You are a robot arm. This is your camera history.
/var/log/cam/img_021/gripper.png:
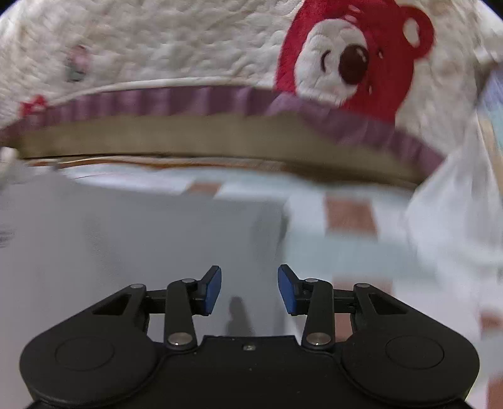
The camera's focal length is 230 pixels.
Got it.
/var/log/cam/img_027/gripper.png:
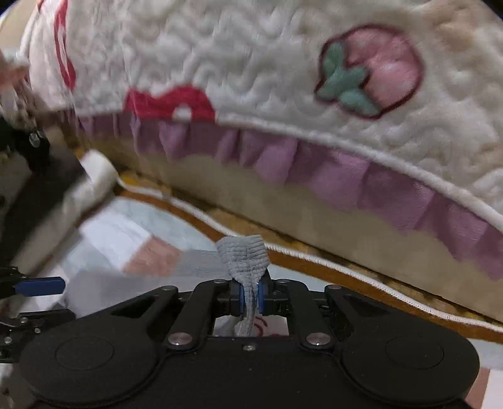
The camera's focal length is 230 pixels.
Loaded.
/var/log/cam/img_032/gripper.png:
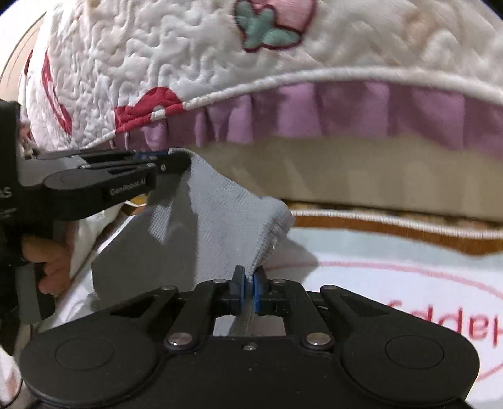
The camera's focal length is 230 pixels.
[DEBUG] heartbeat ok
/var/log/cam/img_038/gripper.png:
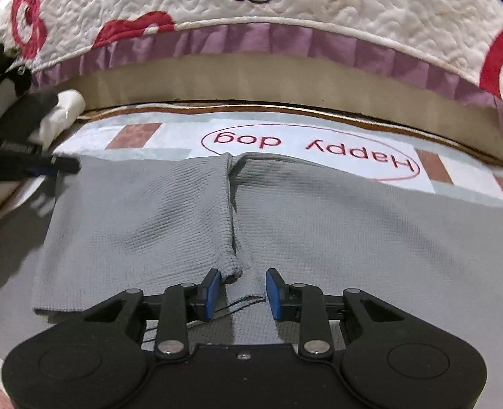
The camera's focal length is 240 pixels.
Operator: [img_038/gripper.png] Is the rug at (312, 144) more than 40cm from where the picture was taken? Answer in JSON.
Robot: {"value": false}
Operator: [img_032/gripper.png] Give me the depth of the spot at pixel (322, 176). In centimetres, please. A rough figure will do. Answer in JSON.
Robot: {"value_cm": 22}
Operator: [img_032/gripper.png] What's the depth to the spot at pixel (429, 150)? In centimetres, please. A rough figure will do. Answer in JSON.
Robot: {"value_cm": 14}
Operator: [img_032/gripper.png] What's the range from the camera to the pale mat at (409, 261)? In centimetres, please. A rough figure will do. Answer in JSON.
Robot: {"value_cm": 16}
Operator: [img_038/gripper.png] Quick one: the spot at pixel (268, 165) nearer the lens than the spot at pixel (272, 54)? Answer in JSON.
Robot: {"value": true}
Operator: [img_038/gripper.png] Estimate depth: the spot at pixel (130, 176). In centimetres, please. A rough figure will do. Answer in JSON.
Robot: {"value_cm": 21}
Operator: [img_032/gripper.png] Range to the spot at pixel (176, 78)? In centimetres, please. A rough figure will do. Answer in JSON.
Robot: {"value_cm": 20}
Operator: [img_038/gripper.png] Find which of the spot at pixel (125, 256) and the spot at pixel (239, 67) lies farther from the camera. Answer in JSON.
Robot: {"value": "spot at pixel (239, 67)"}
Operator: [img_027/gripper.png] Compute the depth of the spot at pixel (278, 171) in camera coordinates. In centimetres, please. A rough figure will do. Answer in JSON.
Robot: {"value_cm": 20}
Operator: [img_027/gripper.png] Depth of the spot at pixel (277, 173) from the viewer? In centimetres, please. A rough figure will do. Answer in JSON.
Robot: {"value_cm": 21}
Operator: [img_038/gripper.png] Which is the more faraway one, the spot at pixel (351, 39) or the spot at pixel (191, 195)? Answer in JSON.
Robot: {"value": "spot at pixel (351, 39)"}
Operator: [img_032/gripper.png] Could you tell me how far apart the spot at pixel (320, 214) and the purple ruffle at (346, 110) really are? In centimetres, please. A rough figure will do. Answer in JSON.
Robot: {"value_cm": 11}
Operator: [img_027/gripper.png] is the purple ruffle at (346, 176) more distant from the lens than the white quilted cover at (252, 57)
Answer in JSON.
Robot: {"value": true}
